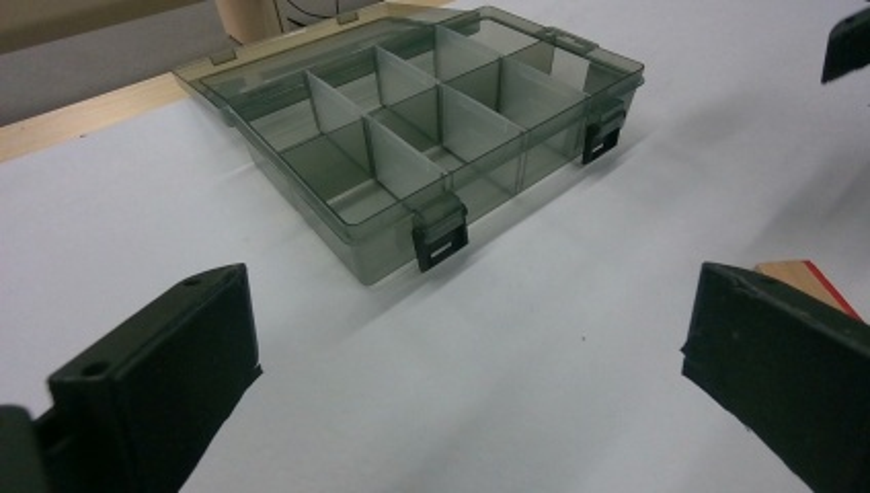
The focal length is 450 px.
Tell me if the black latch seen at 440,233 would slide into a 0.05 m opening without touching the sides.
yes
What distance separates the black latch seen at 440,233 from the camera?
about 193 mm
